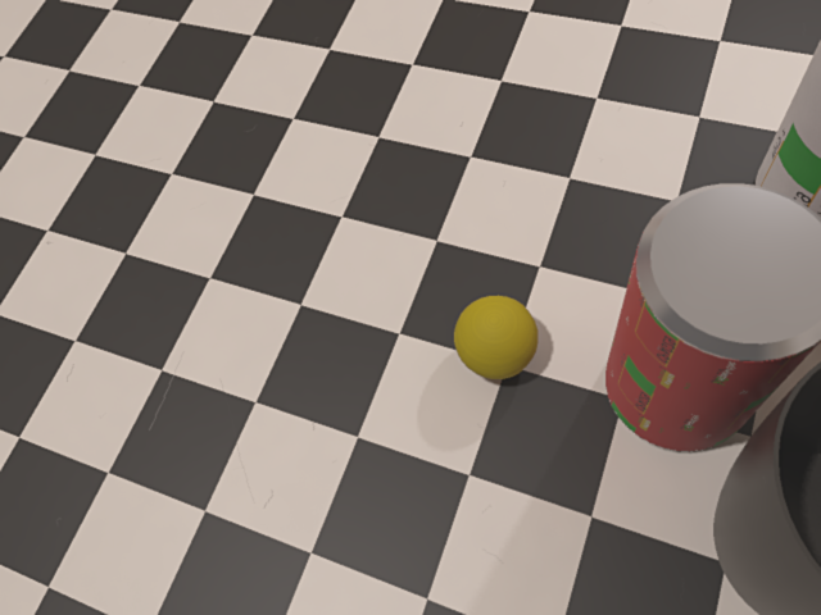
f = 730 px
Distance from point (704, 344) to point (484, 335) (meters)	0.116 meters
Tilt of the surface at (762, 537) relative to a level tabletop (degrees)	89 degrees
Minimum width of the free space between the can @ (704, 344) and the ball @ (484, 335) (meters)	0.033 meters
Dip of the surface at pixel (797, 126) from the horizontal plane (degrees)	90 degrees
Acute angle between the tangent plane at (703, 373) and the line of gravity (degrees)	0 degrees
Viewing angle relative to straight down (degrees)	27 degrees
